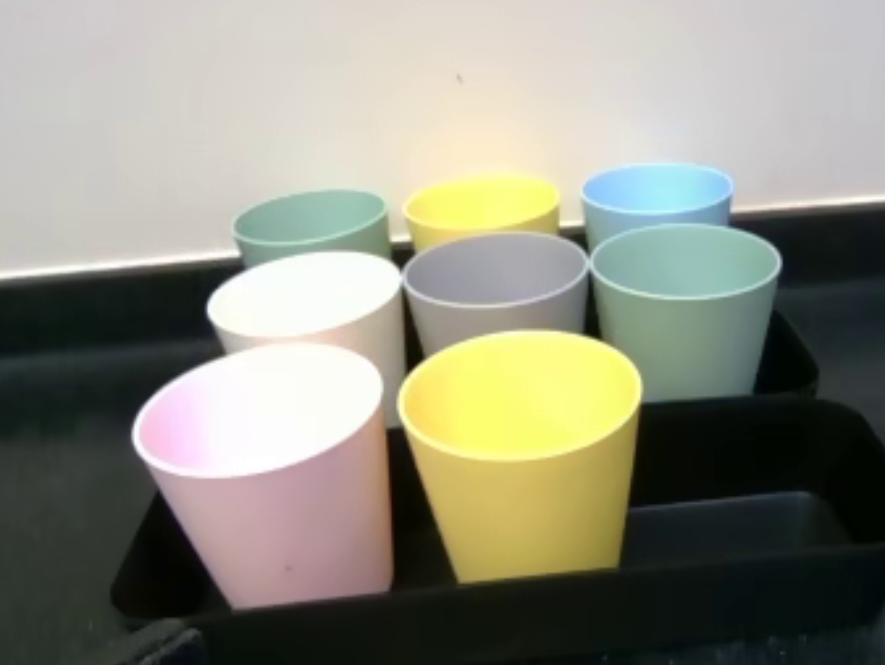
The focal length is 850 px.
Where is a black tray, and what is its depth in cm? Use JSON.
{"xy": [778, 508], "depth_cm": 33.7}
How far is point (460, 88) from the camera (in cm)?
44.1
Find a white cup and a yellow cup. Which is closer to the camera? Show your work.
White cup: pixel (321, 295), depth: about 35.7 cm
Yellow cup: pixel (521, 400), depth: about 29.6 cm
Comparison: 29.6 < 35.7
Closer to the camera: yellow cup
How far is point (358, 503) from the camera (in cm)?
26.1
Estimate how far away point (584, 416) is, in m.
0.288
